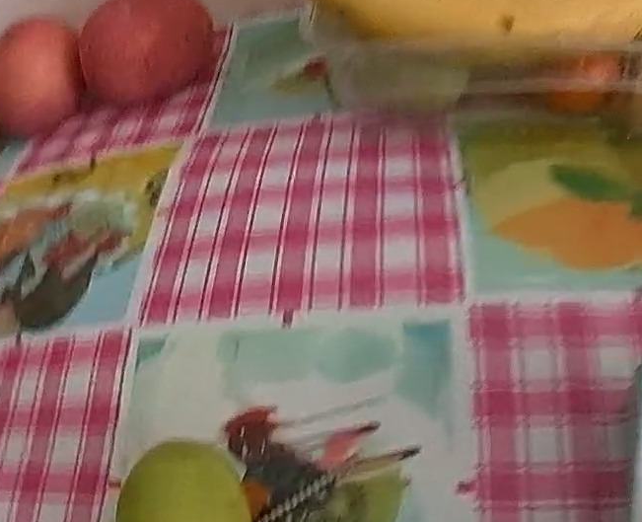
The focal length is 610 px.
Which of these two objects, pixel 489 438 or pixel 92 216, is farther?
pixel 92 216

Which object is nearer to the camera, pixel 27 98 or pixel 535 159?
pixel 535 159

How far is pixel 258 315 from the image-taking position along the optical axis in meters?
0.22

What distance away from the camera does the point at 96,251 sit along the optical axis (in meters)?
0.26

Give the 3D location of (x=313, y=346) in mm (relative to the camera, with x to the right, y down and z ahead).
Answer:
(-3, 29, 205)

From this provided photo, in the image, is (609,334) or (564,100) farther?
(564,100)

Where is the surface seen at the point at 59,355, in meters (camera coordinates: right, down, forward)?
(-0.107, 0.034, 0.230)

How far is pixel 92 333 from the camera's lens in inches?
9.16

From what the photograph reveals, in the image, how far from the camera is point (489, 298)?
20.1 cm

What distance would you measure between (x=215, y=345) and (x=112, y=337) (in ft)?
0.15

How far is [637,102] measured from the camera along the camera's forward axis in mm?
239

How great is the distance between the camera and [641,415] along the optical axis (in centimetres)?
13.8

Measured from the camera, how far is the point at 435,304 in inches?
8.07

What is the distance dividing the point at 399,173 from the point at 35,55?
0.23 metres

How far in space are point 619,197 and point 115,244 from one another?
0.701 feet

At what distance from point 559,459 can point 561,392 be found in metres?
0.02

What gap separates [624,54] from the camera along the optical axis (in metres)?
0.22
